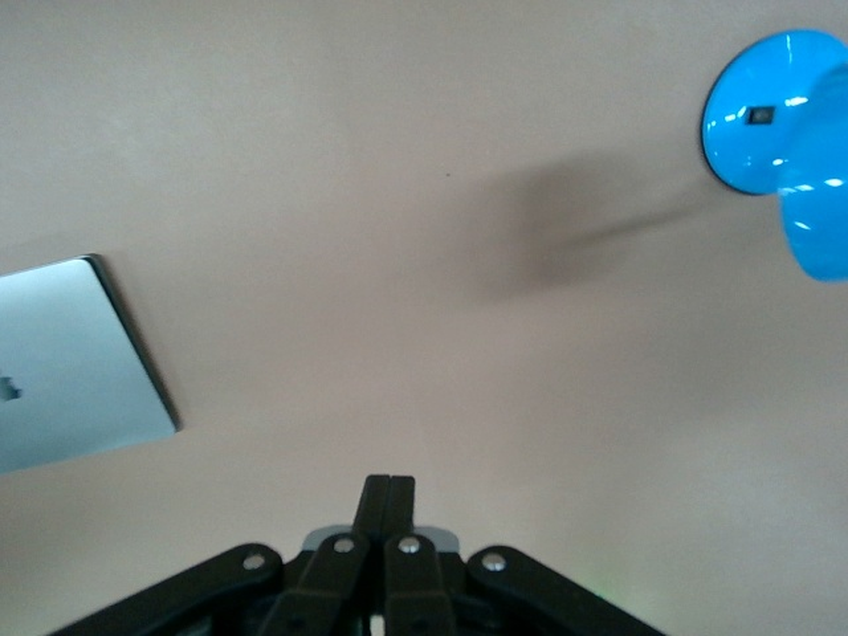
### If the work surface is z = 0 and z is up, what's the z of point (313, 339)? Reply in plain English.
It's 0.0 centimetres up.

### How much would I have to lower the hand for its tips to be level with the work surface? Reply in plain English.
The drop is 37.0 centimetres.

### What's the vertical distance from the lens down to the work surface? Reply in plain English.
The camera is at 50.2 centimetres.

